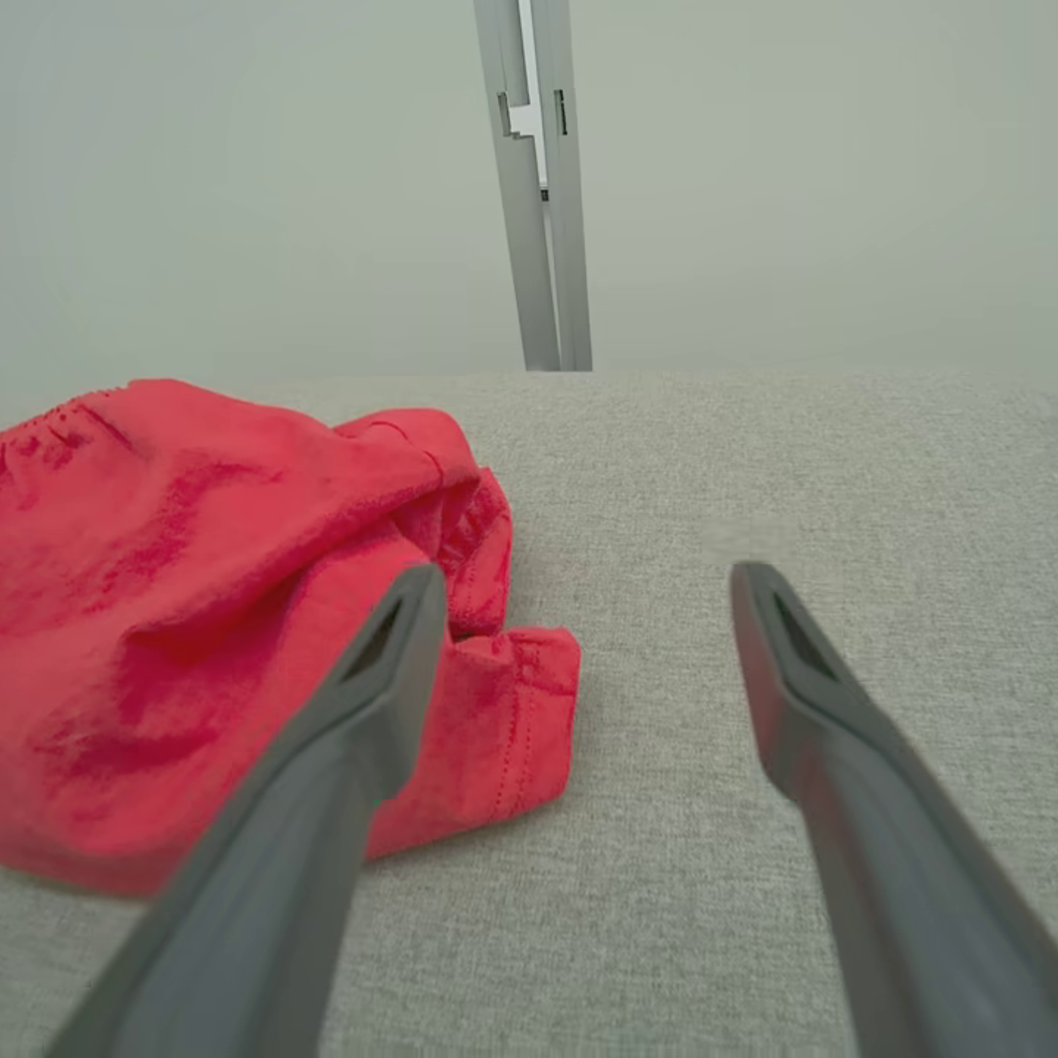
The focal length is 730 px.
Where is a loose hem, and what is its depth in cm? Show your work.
Location: (542, 722)
Edges: (535, 805), (546, 633)
Size in the image = √((546 - 535)² + (805 - 633)²) = 172 px
Real size ≈ 4.6 cm
Distance = focal length × real size / size in the image = 730 × 4.6 / 172 = 19.5 cm
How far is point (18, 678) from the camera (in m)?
0.18
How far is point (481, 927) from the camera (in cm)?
18.0
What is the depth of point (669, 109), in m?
0.62
